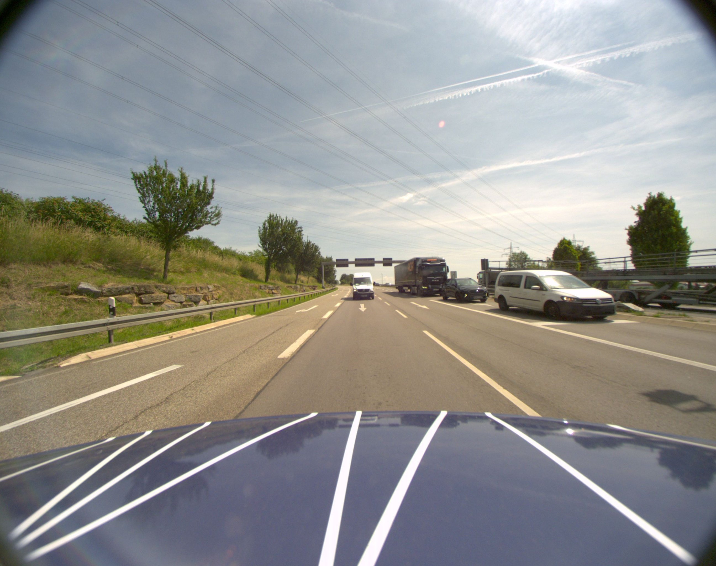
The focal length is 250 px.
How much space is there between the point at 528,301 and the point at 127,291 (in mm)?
15656

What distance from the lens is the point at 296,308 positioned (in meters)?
18.4

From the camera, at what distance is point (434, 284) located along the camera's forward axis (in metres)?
23.6

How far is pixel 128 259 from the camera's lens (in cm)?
1187

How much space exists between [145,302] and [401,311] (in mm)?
11500

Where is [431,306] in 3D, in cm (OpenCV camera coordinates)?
(455, 129, 1578)

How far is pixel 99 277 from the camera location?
1020 centimetres

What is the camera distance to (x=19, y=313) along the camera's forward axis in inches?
290

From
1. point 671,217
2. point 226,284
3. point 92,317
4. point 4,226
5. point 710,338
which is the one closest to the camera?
point 710,338

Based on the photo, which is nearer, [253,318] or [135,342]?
[135,342]

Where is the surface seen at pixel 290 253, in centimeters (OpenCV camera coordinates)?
(-687, -318, 2501)

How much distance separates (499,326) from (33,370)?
12388mm

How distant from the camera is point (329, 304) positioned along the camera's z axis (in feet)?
66.2

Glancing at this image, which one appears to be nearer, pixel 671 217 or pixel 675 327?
pixel 675 327

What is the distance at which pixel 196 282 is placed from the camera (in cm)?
1427

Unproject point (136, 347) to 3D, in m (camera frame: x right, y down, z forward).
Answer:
(-6.11, 1.68, 6.91)

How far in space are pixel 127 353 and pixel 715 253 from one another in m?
21.7

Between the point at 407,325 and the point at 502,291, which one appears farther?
the point at 502,291

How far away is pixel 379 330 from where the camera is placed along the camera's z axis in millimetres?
8600

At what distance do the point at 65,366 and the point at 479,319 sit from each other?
1229 cm

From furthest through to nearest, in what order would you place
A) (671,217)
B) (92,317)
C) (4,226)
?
(671,217) > (4,226) > (92,317)

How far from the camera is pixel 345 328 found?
9461mm

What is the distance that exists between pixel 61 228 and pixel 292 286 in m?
21.9
